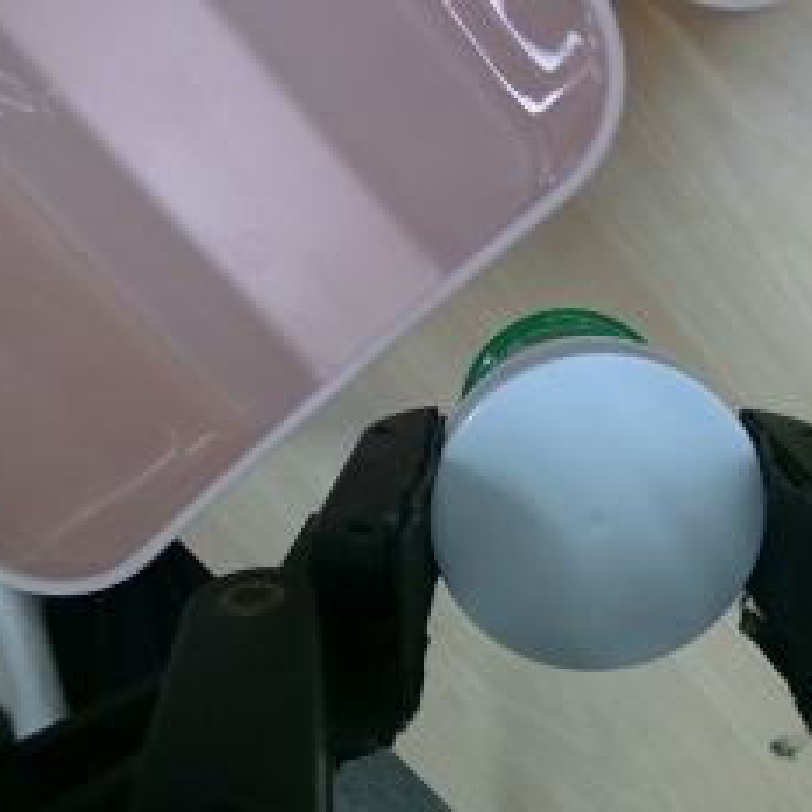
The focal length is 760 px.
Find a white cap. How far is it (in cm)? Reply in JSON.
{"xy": [596, 481], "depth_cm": 8.8}
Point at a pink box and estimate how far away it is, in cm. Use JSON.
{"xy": [138, 204], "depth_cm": 25.3}
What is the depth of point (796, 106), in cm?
25.5
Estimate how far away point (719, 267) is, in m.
0.264
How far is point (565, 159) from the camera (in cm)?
25.4
